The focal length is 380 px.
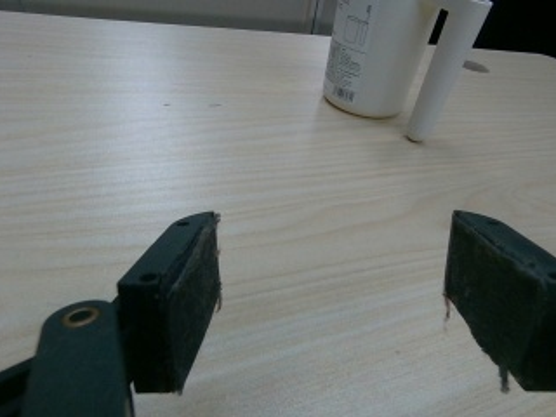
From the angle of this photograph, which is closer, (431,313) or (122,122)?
(431,313)

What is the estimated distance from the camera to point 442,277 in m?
0.170

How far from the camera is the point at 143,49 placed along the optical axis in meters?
0.342

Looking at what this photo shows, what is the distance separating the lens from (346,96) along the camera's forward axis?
0.288 metres

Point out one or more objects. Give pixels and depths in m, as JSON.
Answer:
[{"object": "mug", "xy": [374, 56], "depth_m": 0.262}]

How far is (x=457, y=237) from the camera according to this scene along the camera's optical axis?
9.7 centimetres

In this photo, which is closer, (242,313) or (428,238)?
(242,313)

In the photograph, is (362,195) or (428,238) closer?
(428,238)

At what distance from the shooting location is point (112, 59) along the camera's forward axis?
0.311 m

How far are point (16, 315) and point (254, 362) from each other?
81 mm

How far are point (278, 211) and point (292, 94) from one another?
15.4cm

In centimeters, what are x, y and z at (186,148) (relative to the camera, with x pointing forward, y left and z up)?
(22.4, 5.3, 3.5)

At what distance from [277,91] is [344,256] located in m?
0.185

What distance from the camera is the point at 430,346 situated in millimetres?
141

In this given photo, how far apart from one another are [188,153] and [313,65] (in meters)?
0.212

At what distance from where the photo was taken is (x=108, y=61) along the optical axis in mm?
306

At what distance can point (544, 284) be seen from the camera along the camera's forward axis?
0.214ft

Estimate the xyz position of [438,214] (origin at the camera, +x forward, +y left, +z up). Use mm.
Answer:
(208, -91, -3)
